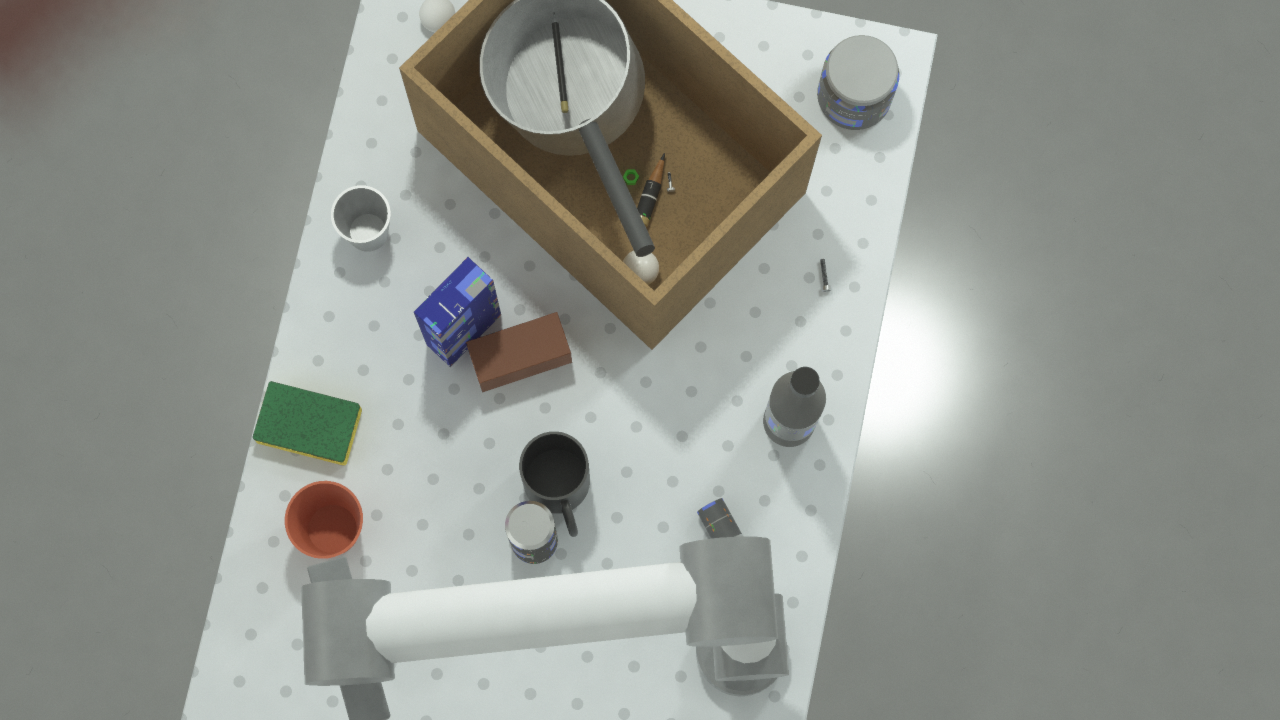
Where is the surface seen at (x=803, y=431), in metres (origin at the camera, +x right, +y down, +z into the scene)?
(0.179, 0.078, 2.456)

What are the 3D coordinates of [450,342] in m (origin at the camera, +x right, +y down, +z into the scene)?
(-0.209, -0.019, 2.471)

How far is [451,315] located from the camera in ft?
7.892

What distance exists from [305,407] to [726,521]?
0.491 meters

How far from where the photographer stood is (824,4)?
3437 mm

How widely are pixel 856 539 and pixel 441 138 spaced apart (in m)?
1.039

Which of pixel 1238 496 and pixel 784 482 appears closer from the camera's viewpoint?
pixel 784 482

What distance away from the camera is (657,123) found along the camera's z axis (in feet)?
8.608

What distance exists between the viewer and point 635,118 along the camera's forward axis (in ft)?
8.612

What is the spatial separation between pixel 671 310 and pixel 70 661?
1.238 m

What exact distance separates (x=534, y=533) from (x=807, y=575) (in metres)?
0.332

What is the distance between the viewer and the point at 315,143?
133.27 inches

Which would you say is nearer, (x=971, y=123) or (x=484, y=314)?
(x=484, y=314)

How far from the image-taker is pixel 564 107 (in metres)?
2.496

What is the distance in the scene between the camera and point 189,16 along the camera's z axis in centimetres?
342.6

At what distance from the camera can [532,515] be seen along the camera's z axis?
2.394m

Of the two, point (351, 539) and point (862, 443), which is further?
point (862, 443)

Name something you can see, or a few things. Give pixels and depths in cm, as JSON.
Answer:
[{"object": "pen", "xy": [559, 65], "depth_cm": 251.2}, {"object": "sponge", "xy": [307, 423], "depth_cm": 252.0}]
